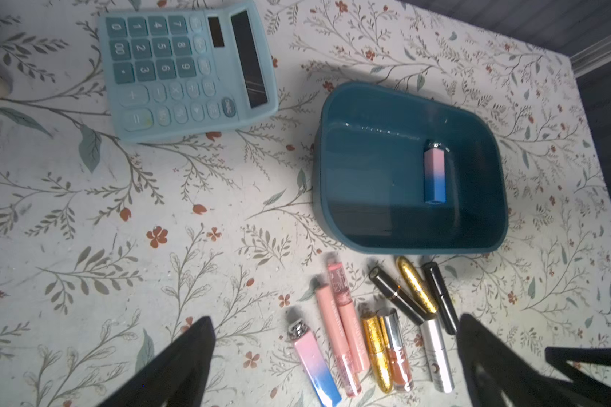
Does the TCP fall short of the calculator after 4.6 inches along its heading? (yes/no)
yes
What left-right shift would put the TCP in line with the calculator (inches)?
left by 5.4 inches
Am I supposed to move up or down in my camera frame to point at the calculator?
up
